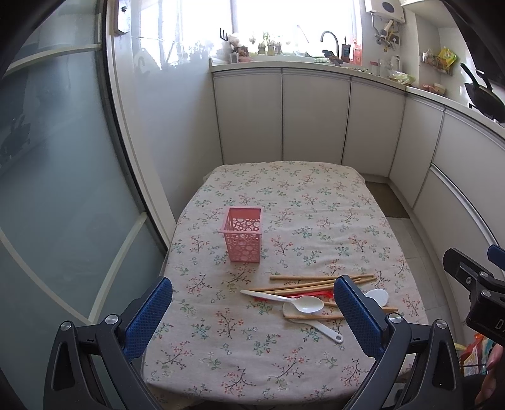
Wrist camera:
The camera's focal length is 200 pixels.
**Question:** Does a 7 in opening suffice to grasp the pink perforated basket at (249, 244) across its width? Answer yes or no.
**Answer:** Yes.

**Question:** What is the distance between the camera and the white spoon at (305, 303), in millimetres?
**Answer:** 340 mm.

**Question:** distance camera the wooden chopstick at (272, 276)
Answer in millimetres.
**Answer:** 392 mm.

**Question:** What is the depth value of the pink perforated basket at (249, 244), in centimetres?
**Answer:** 38.3 cm.

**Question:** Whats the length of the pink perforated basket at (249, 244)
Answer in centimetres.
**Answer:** 11.9 cm.

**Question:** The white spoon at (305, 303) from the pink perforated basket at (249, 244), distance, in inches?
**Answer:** 6.4 in.

